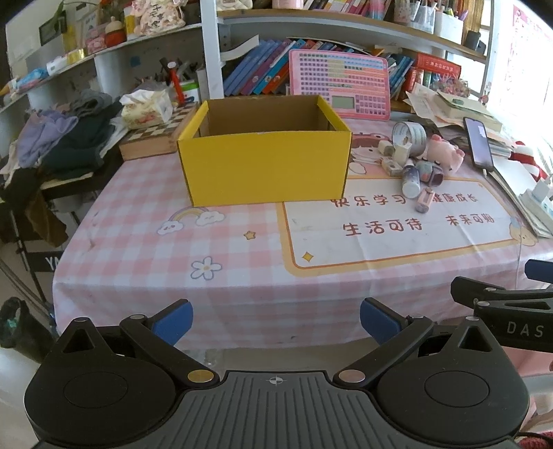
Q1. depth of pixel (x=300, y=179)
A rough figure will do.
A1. Maybe 15 inches.

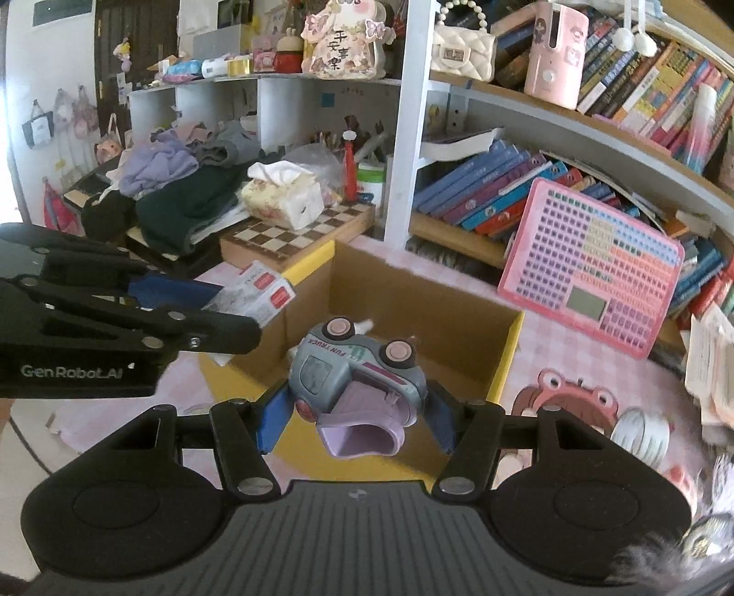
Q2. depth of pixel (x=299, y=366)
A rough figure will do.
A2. Maybe 5 inches.

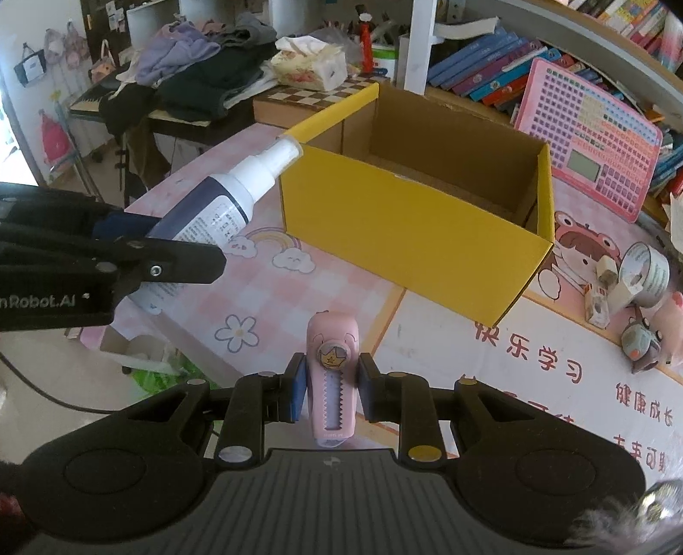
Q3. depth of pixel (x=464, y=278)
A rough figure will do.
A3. Maybe 10 inches.

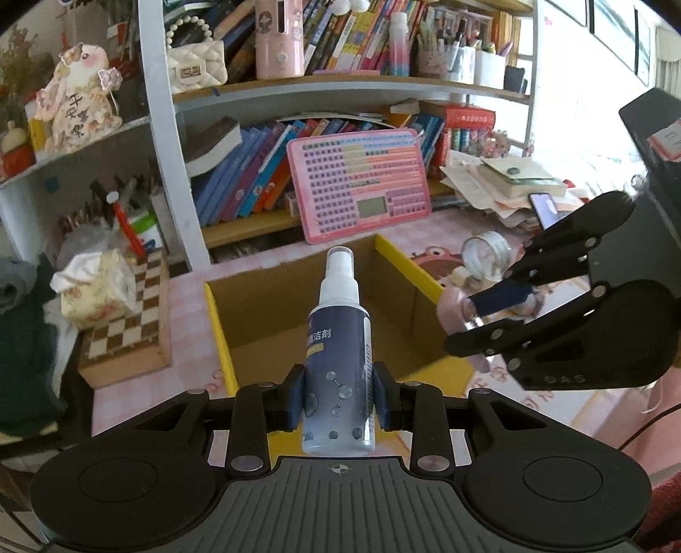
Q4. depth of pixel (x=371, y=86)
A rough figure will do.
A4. Maybe 24 inches.

